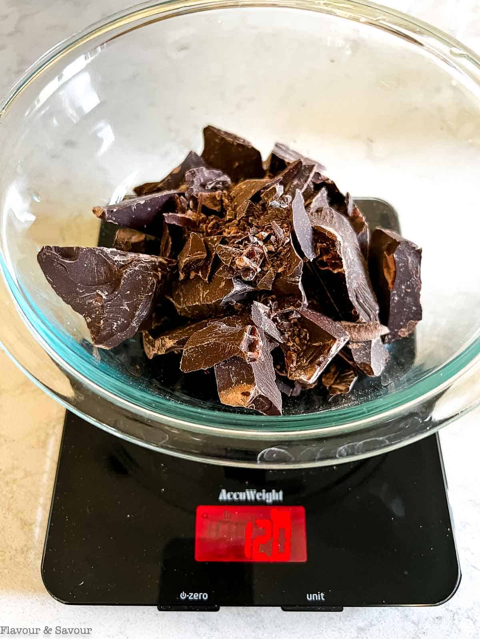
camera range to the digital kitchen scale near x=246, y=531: 11 inches
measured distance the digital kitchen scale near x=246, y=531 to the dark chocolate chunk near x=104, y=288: 4 inches
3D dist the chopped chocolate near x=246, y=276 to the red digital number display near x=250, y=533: 4 inches
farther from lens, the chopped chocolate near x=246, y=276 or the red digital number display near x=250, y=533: the red digital number display
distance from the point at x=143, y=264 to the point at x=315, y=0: 6 inches
